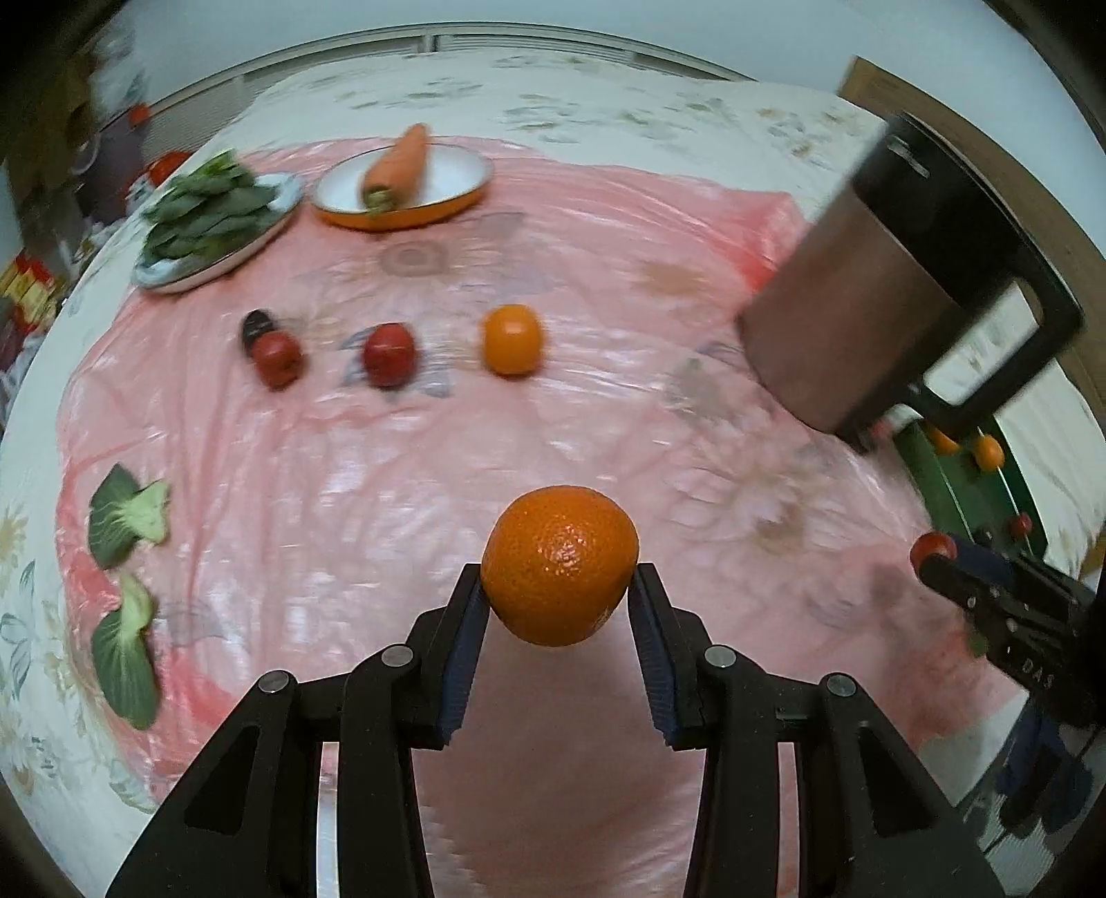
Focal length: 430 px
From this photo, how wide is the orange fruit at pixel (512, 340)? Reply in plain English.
The breadth of the orange fruit at pixel (512, 340) is about 3.6 cm.
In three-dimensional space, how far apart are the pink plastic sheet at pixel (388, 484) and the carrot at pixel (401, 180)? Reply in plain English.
Taking depth into account, the pink plastic sheet at pixel (388, 484) and the carrot at pixel (401, 180) are 25.1 cm apart.
